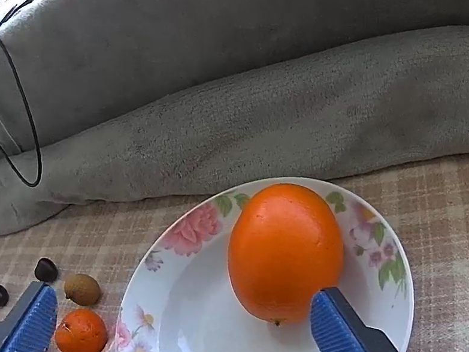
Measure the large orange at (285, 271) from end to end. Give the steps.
Real size ≈ 7.2 cm
Endpoints: (285, 183), (285, 321)
Size in pixels = 321 − 183 = 138 px
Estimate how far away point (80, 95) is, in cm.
33.1
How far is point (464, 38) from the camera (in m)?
0.17
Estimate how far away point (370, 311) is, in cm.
16.8
